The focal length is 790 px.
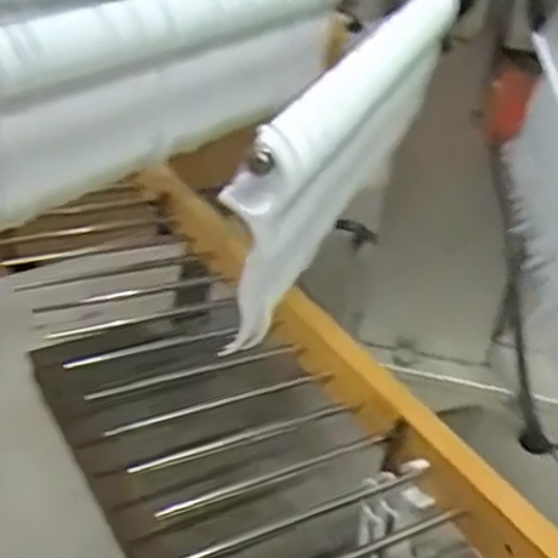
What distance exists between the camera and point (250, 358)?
0.466 meters

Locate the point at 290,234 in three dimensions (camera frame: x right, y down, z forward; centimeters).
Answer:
(0.3, -1.3, 23.5)

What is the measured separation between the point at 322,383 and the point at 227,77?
0.604 feet

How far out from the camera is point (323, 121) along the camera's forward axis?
0.243m

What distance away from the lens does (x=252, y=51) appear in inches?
14.75

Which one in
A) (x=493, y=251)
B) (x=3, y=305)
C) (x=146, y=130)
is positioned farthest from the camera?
(x=3, y=305)

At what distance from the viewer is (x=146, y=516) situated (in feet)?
1.586

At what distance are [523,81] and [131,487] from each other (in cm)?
33.0

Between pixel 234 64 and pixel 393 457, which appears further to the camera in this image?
pixel 393 457

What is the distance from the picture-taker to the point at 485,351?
64.0 centimetres

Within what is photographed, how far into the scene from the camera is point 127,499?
0.496 m

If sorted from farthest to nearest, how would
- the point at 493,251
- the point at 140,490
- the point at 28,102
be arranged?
the point at 493,251, the point at 140,490, the point at 28,102

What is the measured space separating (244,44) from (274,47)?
0.093 ft

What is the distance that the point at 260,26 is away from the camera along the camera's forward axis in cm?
37.1

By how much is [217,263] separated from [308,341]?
104mm

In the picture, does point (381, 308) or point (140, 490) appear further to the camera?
point (381, 308)

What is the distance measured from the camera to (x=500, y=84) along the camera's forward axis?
41.4 centimetres

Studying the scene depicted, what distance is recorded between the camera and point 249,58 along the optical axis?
375 millimetres

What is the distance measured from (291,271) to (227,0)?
6.23 inches

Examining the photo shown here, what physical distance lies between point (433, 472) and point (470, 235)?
232 mm

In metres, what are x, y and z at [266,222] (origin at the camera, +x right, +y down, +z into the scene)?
(-0.004, -0.016, 0.224)

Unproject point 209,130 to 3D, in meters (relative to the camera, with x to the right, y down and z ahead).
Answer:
(-0.033, -0.070, 0.381)

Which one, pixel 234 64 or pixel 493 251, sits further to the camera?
pixel 493 251
